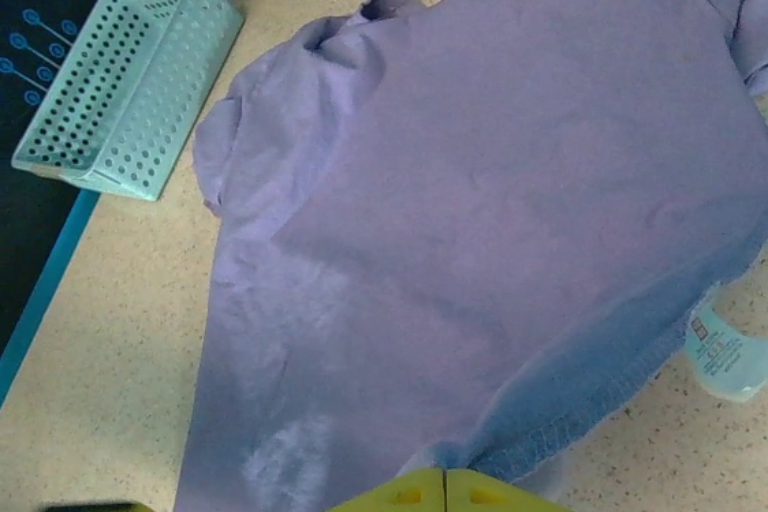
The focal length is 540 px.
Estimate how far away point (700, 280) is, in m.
0.30
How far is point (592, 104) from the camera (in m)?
0.41
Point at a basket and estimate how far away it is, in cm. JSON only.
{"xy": [111, 90], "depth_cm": 74.2}
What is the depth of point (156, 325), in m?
0.56
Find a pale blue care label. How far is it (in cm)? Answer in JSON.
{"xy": [733, 363], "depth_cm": 30.8}
